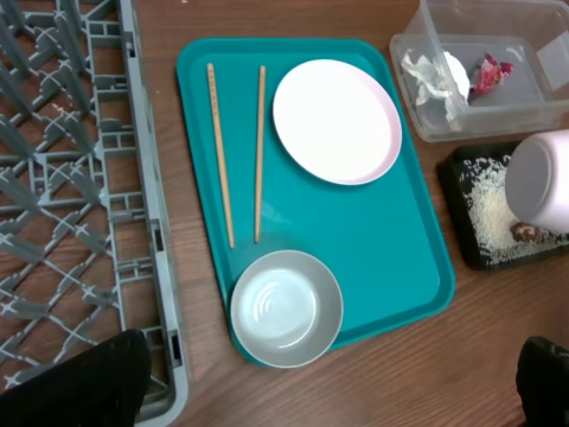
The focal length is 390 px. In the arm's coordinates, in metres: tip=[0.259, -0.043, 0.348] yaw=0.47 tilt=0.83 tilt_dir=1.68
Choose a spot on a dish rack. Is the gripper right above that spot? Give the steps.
Dish rack: pixel (66, 279)
Spot straight below the gripper: (214, 338)
Error right in the image ≈ -0.141 m
Error up in the image ≈ 0.051 m
Image right, in the arm's axes = (cos(yaw), sin(yaw)) = (cos(0.47), sin(0.47)) = (0.892, 0.453)
Image up, in the arm's axes = (-sin(yaw), cos(yaw)) = (-0.453, 0.892)
Move = error right × image right + error up × image up = -0.141 × (0.892, 0.453) + 0.051 × (-0.453, 0.892) = (-0.149, -0.018) m
Target = tip + move = (0.259, -0.043) + (-0.149, -0.018) = (0.110, -0.061) m
Length of the move = √((-0.149)² + (-0.018)²) = 0.150 m
Lined up (within 0.02 m)? 0.150 ≥ 0.02, so no
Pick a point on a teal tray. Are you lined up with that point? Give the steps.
Teal tray: pixel (364, 227)
Spot straight below the gripper: (214, 338)
Error right in the image ≈ 0.178 m
Error up in the image ≈ 0.143 m
Image right, in the arm's axes = (cos(yaw), sin(yaw)) = (cos(0.47), sin(0.47)) = (0.892, 0.453)
Image up, in the arm's axes = (-sin(yaw), cos(yaw)) = (-0.453, 0.892)
Move = error right × image right + error up × image up = 0.178 × (0.892, 0.453) + 0.143 × (-0.453, 0.892) = (0.094, 0.208) m
Target = tip + move = (0.259, -0.043) + (0.094, 0.208) = (0.353, 0.165) m
Length of the move = √(0.094² + 0.208²) = 0.228 m
Lined up (within 0.02 m)? 0.228 ≥ 0.02, so no
